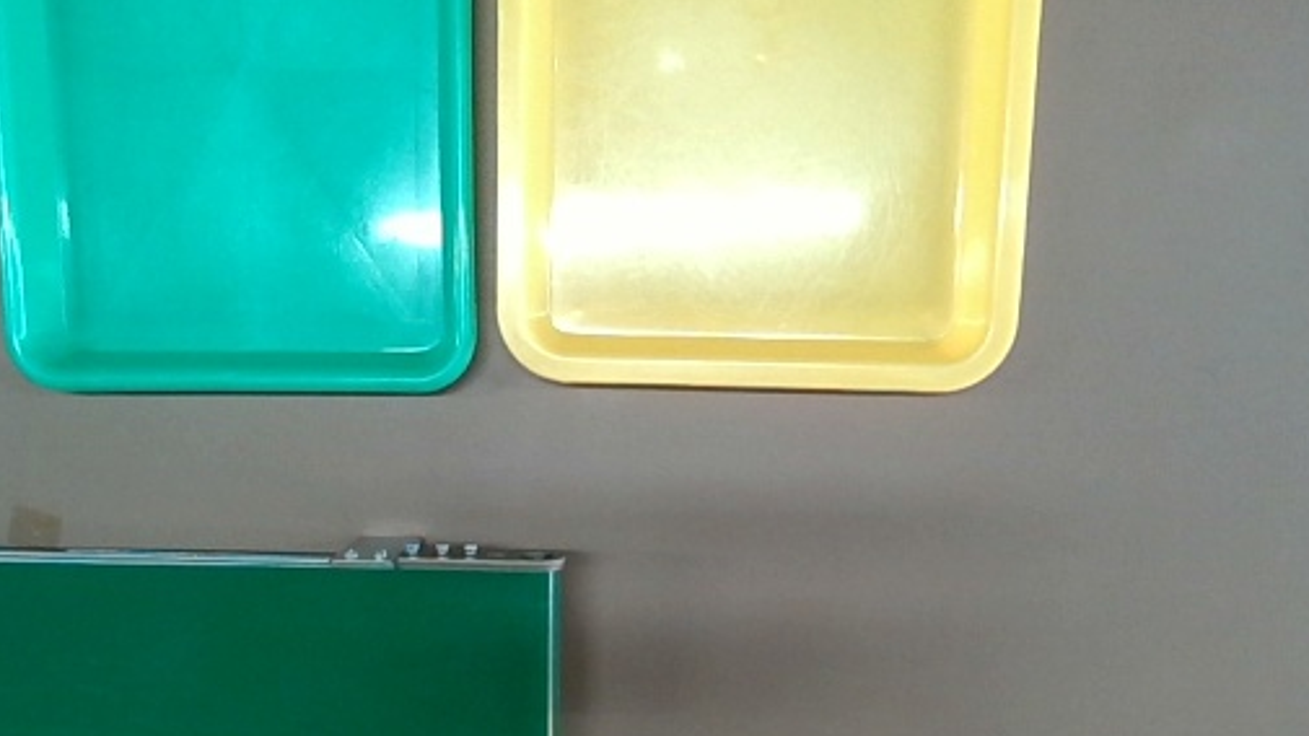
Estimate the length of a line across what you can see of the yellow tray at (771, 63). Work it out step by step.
Real size: about 26.4 cm
Edges: (501, 123), (1030, 123)
Size in the image = 1030 - 501 = 529 px
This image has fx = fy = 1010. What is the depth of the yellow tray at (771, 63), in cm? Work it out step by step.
Depth = focal length * real size / size in the image = 1010 * 26.4 / 529 = 50.4 cm
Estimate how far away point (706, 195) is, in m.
0.53
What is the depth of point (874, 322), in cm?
53.4
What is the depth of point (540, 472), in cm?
55.3
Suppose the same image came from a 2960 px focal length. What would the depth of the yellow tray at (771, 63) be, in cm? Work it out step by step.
Depth = focal length * real size / size in the image = 2960 * 26.4 / 529 = 147.7 cm
